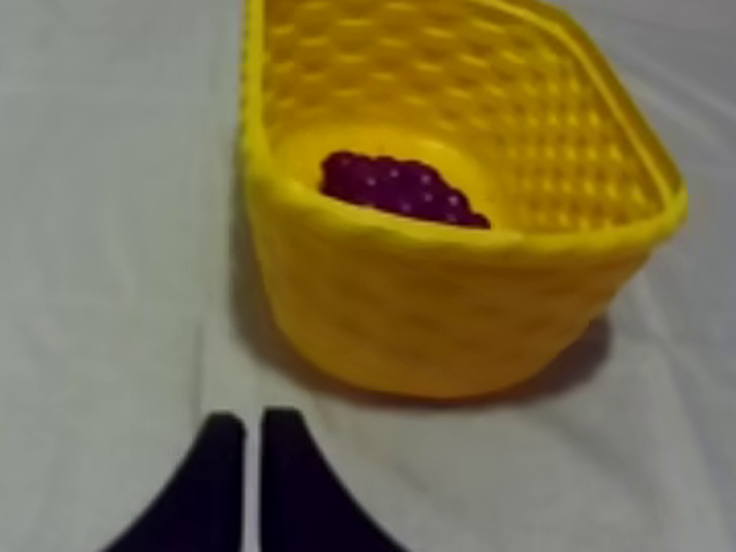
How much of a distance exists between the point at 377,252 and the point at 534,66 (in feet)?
0.73

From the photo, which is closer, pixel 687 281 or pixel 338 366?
pixel 338 366

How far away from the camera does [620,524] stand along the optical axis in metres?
0.31

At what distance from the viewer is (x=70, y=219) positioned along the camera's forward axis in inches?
14.60

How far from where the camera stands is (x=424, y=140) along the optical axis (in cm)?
46.6

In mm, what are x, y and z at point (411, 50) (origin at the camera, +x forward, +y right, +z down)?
(437, 26, -127)

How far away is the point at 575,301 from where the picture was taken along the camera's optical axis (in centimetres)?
28.9

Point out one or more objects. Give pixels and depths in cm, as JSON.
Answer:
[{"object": "yellow basket", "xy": [454, 307], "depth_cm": 27.7}]

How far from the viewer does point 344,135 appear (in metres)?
0.46

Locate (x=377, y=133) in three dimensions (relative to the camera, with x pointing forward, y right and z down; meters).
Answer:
(0.461, 0.006, -0.083)

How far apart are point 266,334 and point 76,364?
0.274 feet

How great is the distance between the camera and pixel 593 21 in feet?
2.10

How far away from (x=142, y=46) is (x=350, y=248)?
308 mm

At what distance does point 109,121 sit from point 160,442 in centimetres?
21.4

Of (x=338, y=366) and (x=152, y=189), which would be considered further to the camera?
(x=152, y=189)

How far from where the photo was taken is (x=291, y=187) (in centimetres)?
25.2

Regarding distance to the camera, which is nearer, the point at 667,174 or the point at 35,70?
the point at 667,174

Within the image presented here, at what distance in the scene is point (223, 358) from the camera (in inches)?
13.04
